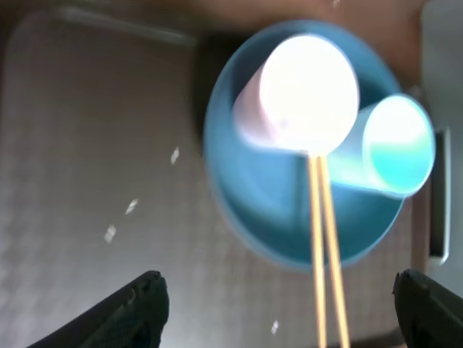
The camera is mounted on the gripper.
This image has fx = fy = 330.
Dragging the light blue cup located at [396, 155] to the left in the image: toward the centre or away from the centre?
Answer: Toward the centre
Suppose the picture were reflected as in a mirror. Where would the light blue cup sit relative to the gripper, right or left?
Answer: Left
